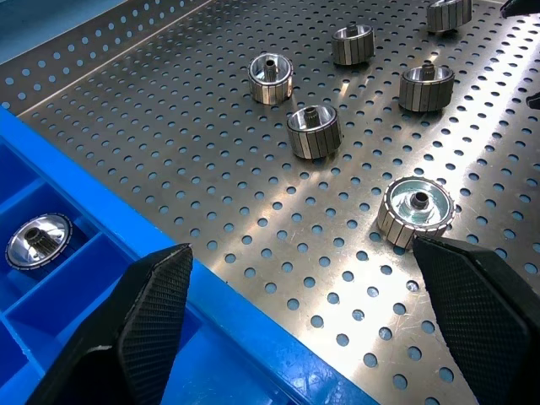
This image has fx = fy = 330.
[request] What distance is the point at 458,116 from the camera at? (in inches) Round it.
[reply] 10
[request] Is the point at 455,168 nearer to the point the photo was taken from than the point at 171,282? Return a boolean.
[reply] False
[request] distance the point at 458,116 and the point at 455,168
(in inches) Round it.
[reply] 2
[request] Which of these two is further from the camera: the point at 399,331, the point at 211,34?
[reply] point at 211,34
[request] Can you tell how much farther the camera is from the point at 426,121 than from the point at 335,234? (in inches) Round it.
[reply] 2
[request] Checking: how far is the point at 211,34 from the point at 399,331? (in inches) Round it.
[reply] 13
